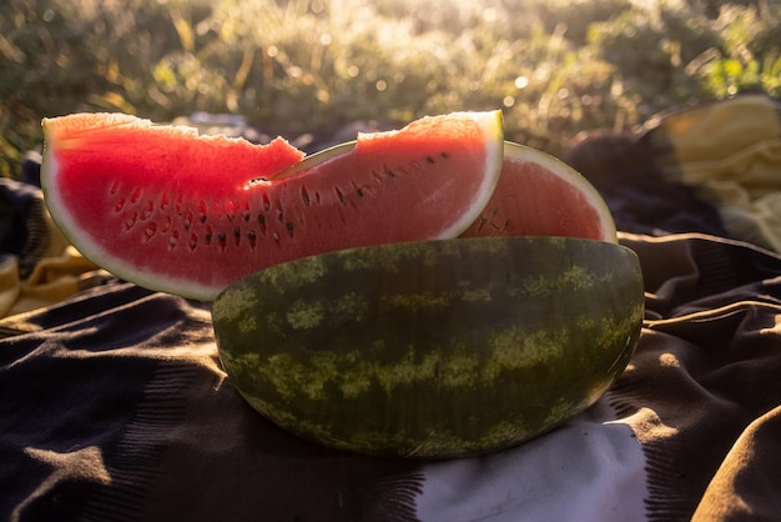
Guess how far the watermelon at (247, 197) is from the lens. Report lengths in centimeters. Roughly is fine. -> About 62 centimeters
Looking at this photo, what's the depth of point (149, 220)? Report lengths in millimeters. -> About 632 millimeters
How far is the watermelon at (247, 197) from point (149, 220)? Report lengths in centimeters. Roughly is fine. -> About 6 centimeters
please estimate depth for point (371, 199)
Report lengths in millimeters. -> About 613 millimeters
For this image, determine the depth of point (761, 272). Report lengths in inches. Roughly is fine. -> About 31 inches
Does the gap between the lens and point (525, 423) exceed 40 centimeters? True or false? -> True
